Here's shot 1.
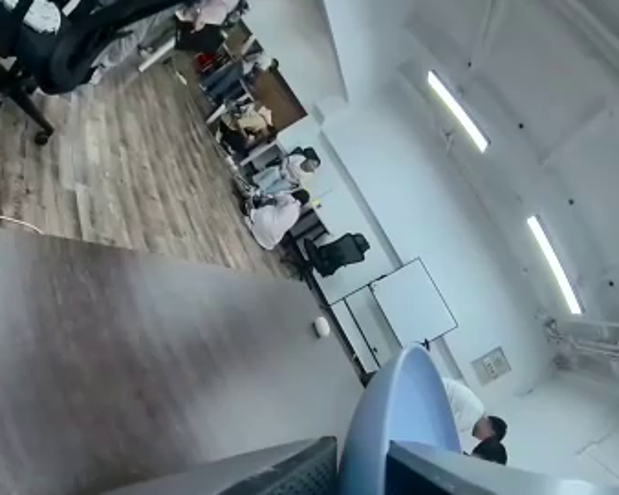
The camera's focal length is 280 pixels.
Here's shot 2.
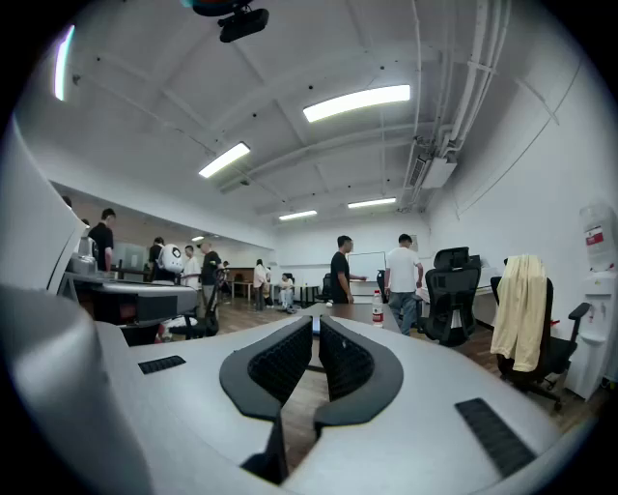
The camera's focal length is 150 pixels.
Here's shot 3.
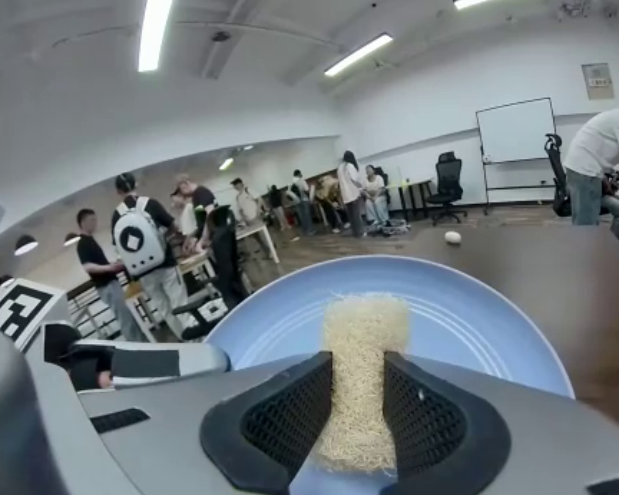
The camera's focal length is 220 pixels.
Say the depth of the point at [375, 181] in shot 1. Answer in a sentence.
The point at [375, 181] in shot 1 is at a depth of 14.4 ft.
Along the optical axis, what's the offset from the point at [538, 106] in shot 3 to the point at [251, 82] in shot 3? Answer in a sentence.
From the camera, the point at [251, 82] in shot 3 is more distant than the point at [538, 106] in shot 3 by 5.8 ft.
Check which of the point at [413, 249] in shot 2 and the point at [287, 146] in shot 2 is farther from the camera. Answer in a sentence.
For the point at [413, 249] in shot 2 versus the point at [287, 146] in shot 2, the deeper object is the point at [413, 249] in shot 2.
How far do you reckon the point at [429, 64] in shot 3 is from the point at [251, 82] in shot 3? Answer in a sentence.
The 3D distance between the point at [429, 64] in shot 3 and the point at [251, 82] in shot 3 comes to 10.4 ft.
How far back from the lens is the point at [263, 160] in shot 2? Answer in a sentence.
The picture puts the point at [263, 160] in shot 2 at a depth of 9.5 ft.
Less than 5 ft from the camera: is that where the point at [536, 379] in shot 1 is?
Nope
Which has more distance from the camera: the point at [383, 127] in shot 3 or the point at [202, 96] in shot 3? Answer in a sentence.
Of the point at [202, 96] in shot 3 and the point at [383, 127] in shot 3, the more distant from the viewpoint is the point at [383, 127] in shot 3.
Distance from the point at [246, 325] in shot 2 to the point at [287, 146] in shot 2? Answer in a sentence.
A string stretched from the point at [287, 146] in shot 2 to the point at [246, 325] in shot 2 would measure 12.3 ft.
